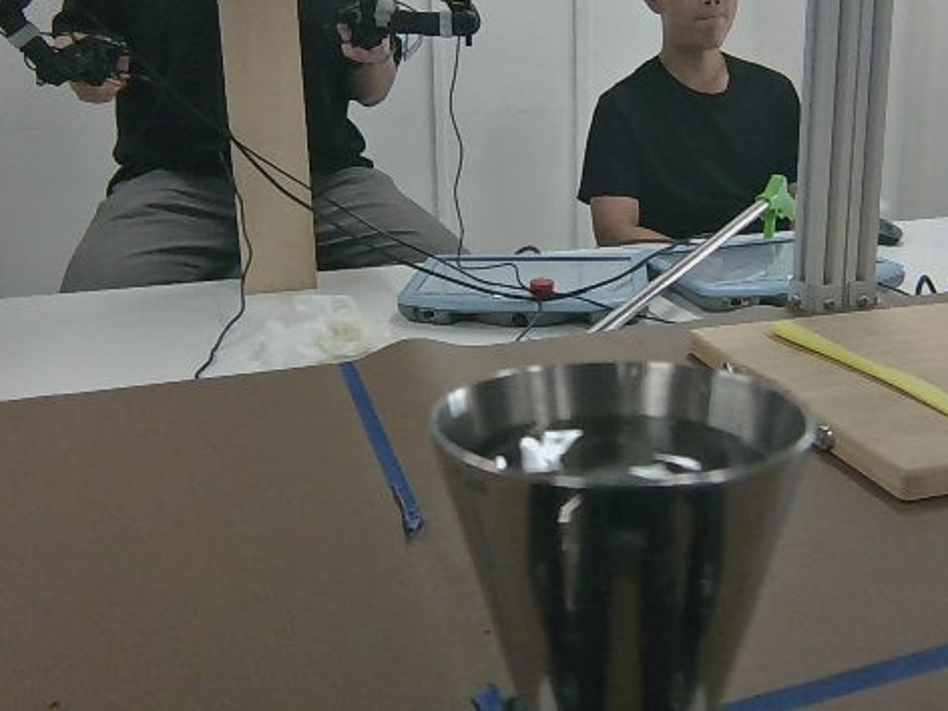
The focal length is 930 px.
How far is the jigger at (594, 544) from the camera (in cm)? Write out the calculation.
Physical size ~ 3.6 cm
Opposite edges: (468, 544), (774, 544)
Size in pixels = 774 - 468 = 306 px
Depth = focal length * physical size / size in pixels = 930 * 3.6 / 306 = 10.9 cm
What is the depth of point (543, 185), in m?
2.742
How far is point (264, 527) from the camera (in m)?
0.440
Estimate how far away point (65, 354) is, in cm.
98.8
